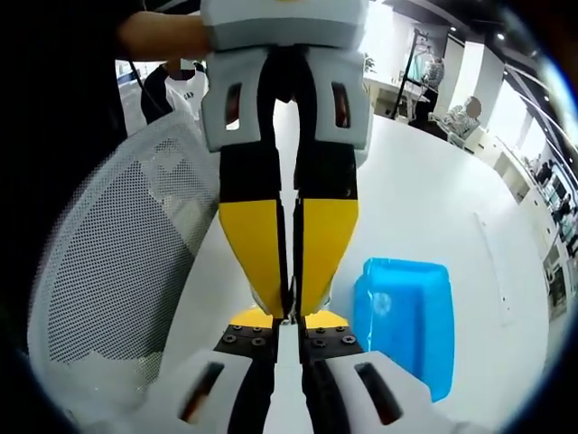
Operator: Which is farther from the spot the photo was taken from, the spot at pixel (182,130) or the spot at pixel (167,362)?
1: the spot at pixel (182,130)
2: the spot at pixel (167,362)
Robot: 1
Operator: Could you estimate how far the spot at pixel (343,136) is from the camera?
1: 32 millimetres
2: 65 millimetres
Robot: 2
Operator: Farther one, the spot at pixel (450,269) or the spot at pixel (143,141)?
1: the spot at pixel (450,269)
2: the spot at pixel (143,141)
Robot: 1
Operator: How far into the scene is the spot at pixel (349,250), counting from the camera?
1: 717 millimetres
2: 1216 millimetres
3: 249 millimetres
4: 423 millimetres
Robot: 3
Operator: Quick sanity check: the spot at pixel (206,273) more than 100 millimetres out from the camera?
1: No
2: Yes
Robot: 2
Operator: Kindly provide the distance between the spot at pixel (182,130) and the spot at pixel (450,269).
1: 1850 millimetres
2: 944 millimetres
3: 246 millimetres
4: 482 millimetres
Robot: 4
